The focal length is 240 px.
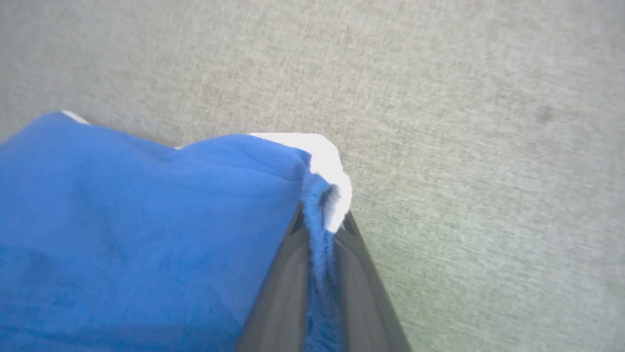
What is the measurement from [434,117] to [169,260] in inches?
5.23

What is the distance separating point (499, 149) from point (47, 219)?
20.3cm

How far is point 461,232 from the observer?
10.4 cm

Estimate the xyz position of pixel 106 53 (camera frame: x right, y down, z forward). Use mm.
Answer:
(-109, -64, 122)

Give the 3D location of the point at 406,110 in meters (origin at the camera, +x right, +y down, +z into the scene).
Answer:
(0.043, -0.030, 0.111)

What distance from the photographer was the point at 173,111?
115 millimetres

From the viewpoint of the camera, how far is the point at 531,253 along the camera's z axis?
0.101 m

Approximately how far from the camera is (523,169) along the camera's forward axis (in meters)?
0.106

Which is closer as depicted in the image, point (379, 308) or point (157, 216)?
point (379, 308)

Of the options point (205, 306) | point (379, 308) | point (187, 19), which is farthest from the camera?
point (187, 19)

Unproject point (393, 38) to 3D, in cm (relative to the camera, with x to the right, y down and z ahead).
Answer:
(3.9, -6.7, 11.7)

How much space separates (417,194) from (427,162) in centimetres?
1.5

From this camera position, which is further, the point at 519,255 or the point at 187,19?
the point at 187,19

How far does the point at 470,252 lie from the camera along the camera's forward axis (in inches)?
4.04

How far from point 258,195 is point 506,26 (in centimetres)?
14.6

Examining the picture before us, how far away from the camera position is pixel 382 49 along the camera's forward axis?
0.116m

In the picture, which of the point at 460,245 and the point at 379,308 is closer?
the point at 379,308

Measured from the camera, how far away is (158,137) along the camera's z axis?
0.374 feet

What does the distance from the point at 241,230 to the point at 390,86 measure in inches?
3.68

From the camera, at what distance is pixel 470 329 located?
10.0 cm

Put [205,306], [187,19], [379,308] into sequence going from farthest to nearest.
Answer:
[187,19], [205,306], [379,308]

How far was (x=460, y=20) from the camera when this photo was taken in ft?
0.384

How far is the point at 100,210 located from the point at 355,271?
11.0 cm
